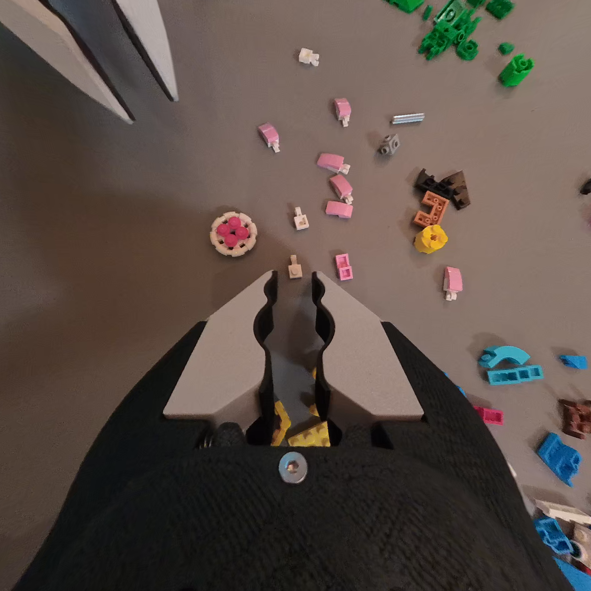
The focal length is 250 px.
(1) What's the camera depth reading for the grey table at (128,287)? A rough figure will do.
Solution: About 152 millimeters.
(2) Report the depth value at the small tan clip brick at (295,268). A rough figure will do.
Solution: About 154 millimeters.
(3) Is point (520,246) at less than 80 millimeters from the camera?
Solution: Nope.
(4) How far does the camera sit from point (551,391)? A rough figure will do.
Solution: About 154 millimeters.
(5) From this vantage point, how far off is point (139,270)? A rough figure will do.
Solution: About 154 millimeters.
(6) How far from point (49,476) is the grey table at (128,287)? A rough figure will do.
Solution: About 108 millimeters.
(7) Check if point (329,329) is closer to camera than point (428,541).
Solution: Nope.
